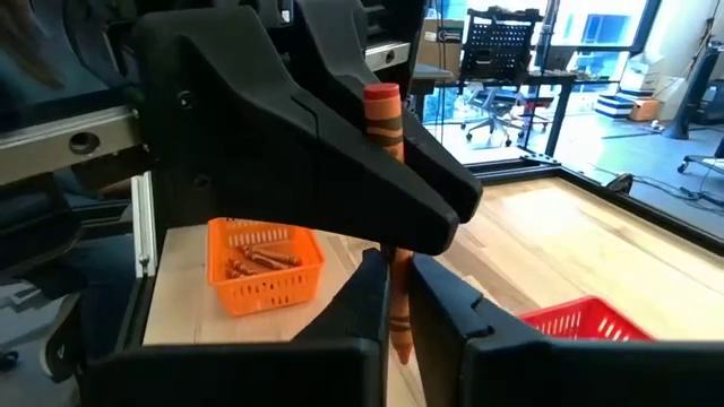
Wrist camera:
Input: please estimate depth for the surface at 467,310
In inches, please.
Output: 3 in from the camera.
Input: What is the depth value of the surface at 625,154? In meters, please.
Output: Depth: 3.60 m.
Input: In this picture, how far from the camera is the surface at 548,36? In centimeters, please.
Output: 290 cm from the camera.
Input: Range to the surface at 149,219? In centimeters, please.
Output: I'd estimate 45 cm.
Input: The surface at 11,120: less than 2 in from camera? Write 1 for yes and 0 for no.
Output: 0
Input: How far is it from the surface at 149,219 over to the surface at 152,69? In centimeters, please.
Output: Around 44 cm.
